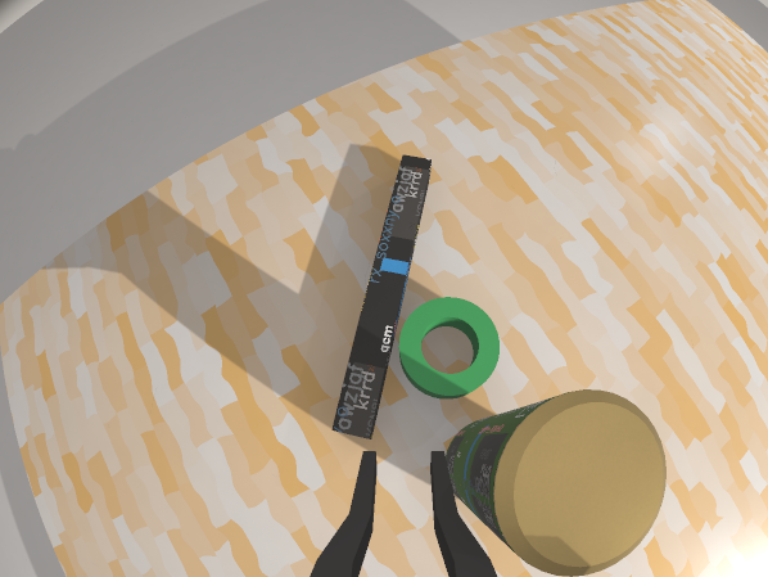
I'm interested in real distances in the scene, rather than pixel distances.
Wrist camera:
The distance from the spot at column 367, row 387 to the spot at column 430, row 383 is 3.3 cm.
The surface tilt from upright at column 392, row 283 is 90°.
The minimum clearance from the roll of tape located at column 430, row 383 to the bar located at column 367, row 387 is 0.4 cm.
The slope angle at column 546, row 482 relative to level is 0°.
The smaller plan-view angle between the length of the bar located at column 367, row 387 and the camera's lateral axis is 77°.
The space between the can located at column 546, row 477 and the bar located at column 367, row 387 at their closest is 4.2 cm.
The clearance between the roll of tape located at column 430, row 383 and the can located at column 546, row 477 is 1.6 cm.
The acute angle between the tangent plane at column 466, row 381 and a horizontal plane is 0°.
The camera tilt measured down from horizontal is 69°.
